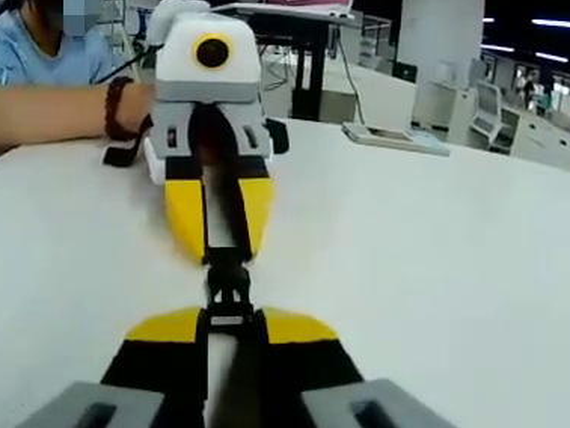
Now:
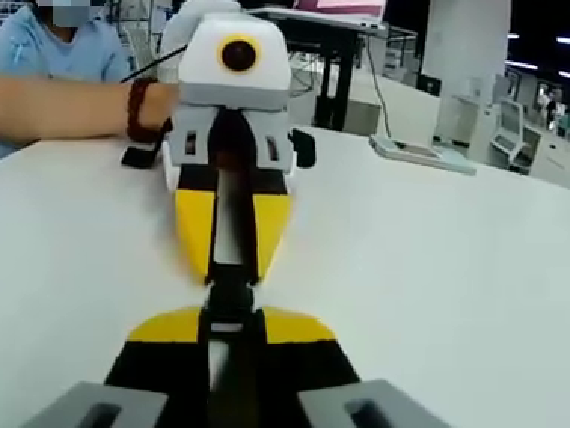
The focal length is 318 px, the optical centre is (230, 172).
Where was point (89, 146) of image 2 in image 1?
[70, 148]
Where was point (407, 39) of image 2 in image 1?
[382, 28]
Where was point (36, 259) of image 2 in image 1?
[19, 264]
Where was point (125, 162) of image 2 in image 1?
[107, 161]
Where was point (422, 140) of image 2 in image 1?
[399, 126]
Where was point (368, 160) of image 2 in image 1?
[342, 147]
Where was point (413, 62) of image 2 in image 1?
[389, 50]
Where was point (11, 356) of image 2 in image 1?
[0, 358]
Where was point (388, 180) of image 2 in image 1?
[362, 166]
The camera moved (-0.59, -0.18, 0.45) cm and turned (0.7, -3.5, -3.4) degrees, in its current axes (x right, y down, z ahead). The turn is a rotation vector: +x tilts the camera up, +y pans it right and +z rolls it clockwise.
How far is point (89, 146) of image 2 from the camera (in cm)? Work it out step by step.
In image 1: (70, 148)
Lens distortion: too large to triangulate
Depth by eye ≈ 31.5 cm
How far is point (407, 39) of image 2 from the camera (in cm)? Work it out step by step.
In image 1: (382, 28)
Lens distortion: too large to triangulate
Depth by eye ≈ 433.0 cm
